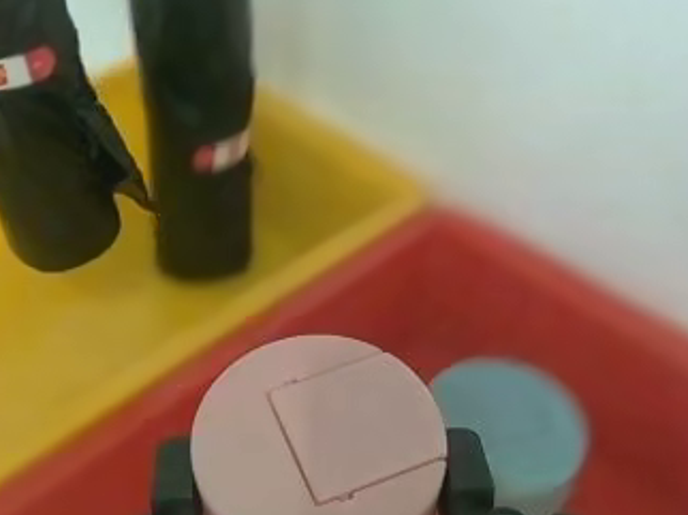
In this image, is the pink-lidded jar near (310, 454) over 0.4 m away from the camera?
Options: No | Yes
No
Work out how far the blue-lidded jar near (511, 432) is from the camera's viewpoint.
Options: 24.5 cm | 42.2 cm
24.5 cm
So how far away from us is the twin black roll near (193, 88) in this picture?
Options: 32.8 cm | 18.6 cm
32.8 cm
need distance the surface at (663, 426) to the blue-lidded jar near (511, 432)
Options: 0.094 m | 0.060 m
0.094 m
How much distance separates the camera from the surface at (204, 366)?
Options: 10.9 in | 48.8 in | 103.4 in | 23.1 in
10.9 in
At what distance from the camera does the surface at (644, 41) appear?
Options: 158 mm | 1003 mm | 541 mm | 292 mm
292 mm
